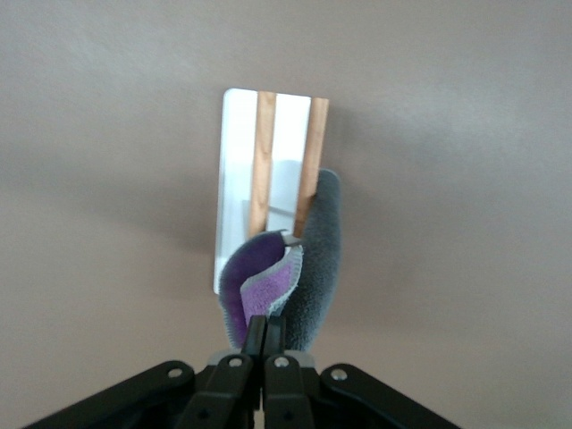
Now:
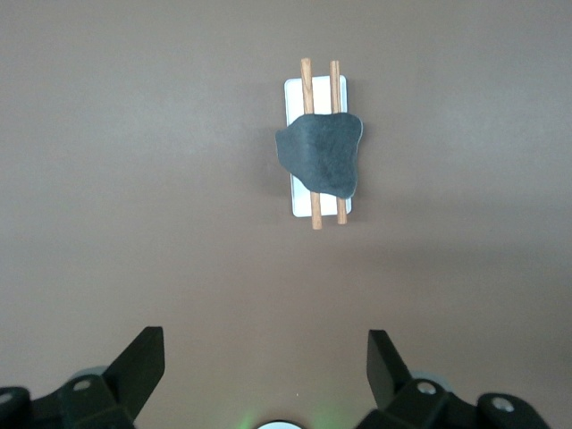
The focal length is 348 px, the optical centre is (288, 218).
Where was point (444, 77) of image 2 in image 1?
[465, 130]
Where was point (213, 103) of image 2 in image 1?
[92, 101]
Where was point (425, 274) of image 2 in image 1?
[378, 372]
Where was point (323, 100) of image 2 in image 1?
[284, 132]
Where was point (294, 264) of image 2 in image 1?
[208, 352]
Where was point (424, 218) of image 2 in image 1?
[391, 310]
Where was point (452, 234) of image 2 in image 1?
[421, 330]
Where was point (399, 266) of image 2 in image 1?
[348, 362]
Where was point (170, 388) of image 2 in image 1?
out of view
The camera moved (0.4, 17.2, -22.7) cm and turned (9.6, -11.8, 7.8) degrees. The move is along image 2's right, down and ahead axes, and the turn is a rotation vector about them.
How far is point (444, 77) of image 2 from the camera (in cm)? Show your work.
In image 1: (465, 130)
Lens distortion: small
Corrected for the turn = (465, 130) rotated by (-9.6, 11.8, -7.8) degrees = (546, 152)
Disparity in x = 546 - 444 = 102 px
Pixels from centre = 546 - 288 = 258 px
Depth = (focal length * move right - pixels from centre * move ahead) / disparity = (348 * 0.4 - 258 * (-22.7)) / 102 = (139.2 - (-5856.6)) / 102 = 5995.8 / 102 = 58.8 cm
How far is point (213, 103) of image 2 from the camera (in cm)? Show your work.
In image 1: (92, 101)
Lens distortion: small
Corrected for the turn = (92, 101) rotated by (-9.6, 11.8, -7.8) degrees = (174, 190)
Disparity in y = 190 - 103 = 87 px
Pixels from centre = 190 - 218 = -28 px
Depth = (focal length * move down - pixels from centre * move ahead) / disparity = (348 * 17.2 - (-28) * (-22.7)) / 87 = (5985.6 - 635.6) / 87 = 5350 / 87 = 61.5 cm
